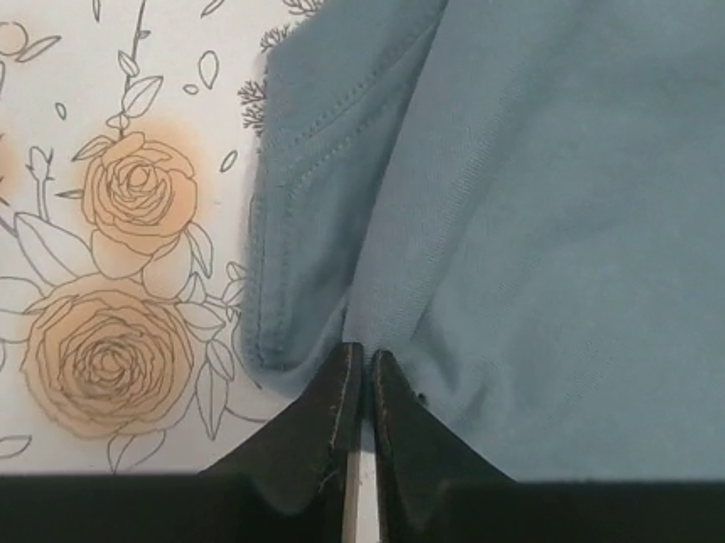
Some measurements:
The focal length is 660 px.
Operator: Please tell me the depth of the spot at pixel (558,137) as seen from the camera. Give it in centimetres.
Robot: 17.3 centimetres.
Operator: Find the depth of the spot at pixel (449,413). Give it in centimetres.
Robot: 17.0 centimetres.
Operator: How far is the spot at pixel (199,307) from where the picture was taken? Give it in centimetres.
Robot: 16.2 centimetres.
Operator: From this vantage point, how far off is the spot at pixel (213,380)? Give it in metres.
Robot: 0.164 metres.
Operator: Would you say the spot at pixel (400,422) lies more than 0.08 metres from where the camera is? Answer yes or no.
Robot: Yes.
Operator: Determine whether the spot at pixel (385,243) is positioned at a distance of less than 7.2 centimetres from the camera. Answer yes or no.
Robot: No.
